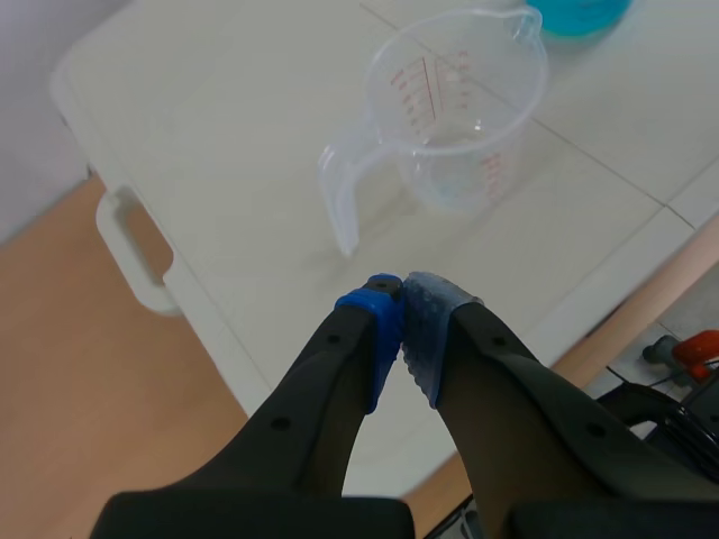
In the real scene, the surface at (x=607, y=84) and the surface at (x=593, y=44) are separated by 3.8 cm, point to point.
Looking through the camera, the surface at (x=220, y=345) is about 27.9 cm away.
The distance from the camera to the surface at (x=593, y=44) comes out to 31.4 cm.
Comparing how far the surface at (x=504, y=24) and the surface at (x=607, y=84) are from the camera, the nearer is the surface at (x=504, y=24).
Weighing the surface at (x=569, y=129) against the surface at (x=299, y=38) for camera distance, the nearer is the surface at (x=569, y=129).
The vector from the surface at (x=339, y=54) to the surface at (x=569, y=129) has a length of 19.2 cm.
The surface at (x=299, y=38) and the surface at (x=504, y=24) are 20.5 cm apart.
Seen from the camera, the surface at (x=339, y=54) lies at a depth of 36.4 cm.
